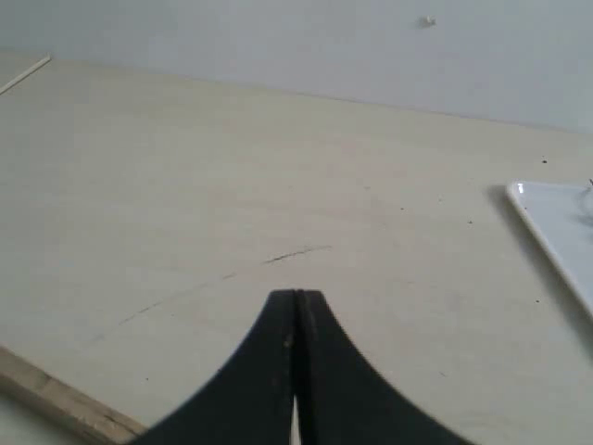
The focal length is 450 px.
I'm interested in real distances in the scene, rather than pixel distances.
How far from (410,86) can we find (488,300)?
38.3 centimetres

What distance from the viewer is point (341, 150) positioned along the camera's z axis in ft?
1.809

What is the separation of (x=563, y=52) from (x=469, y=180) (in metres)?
0.261

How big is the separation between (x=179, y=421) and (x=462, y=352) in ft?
1.009

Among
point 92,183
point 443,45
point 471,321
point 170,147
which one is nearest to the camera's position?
point 471,321

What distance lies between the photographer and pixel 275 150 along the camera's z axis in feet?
1.741

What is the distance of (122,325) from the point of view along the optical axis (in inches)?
12.20

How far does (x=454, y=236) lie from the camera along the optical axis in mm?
440

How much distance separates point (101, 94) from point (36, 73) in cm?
10.5

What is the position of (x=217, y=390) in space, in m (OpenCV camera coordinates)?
(-0.012, 0.030, 0.072)

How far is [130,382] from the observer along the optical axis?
0.913 feet

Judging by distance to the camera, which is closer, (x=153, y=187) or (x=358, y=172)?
(x=153, y=187)

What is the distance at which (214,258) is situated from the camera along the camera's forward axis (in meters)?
0.373

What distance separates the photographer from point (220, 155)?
1.663ft

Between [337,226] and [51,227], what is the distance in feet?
0.805

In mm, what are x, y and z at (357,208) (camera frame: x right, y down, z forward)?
(63, 6, 458)

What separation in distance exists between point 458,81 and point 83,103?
1.653 feet

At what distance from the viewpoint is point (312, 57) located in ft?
2.120

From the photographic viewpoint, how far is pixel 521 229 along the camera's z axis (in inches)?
18.24

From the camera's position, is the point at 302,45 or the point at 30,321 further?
the point at 302,45

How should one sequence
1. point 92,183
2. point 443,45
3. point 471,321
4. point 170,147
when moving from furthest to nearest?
1. point 443,45
2. point 170,147
3. point 92,183
4. point 471,321

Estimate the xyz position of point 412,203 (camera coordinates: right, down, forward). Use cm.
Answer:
(12.3, 0.2, 47.7)

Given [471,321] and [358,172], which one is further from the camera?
[358,172]
